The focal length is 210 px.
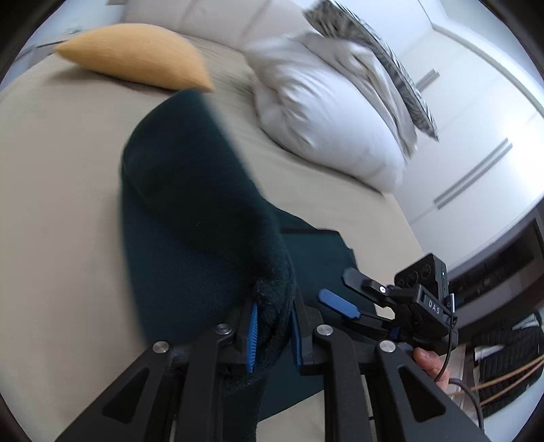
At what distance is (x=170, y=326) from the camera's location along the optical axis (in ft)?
0.463

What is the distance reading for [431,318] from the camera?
0.132 meters

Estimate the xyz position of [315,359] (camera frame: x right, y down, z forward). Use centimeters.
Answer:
(1.6, 4.5, 6.5)

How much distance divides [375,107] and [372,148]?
118 millimetres

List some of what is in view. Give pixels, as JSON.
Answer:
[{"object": "beige bed sheet", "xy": [51, 170]}, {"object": "dark teal garment", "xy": [190, 204]}]

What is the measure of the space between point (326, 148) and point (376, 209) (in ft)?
1.046

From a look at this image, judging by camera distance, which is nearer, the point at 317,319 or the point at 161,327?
the point at 317,319

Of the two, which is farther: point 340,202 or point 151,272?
point 340,202

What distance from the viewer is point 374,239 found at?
0.496 meters

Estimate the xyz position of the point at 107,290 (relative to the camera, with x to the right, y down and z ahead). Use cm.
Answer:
(-14.4, 4.9, 13.7)

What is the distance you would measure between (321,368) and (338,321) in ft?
0.706

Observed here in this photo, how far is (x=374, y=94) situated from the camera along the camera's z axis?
0.401m

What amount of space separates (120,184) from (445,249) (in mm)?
1806

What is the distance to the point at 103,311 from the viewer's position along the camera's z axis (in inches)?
4.95

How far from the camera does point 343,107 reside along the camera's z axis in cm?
38.6

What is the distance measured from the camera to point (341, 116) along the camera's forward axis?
39.4cm

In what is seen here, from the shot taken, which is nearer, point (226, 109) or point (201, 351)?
point (201, 351)

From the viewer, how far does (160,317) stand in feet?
0.468
